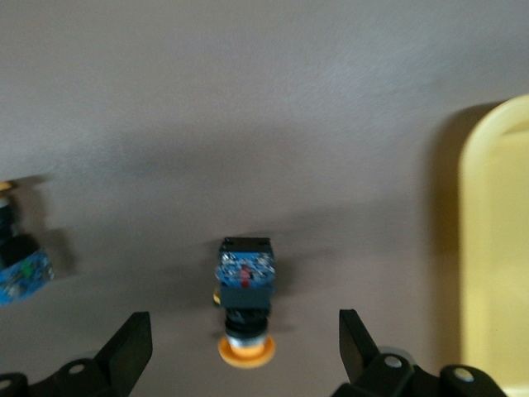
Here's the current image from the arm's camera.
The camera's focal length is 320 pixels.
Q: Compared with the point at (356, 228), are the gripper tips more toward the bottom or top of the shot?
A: bottom
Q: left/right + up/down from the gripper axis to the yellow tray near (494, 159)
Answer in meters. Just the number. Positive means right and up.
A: [0.159, 0.081]
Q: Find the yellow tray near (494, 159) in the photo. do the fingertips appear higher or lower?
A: lower
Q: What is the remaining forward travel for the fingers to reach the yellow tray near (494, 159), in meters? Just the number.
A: 0.050
